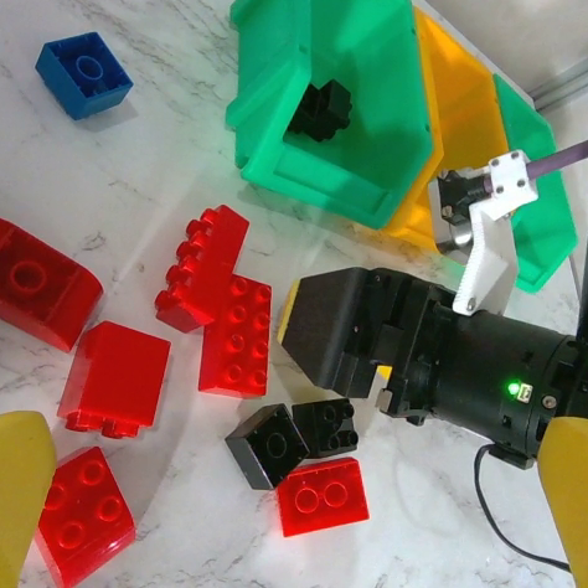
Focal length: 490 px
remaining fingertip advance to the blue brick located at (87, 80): 18.8 centimeters
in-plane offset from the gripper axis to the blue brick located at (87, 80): 10.5 centimeters left, 4.5 centimeters up
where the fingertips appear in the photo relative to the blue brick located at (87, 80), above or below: below
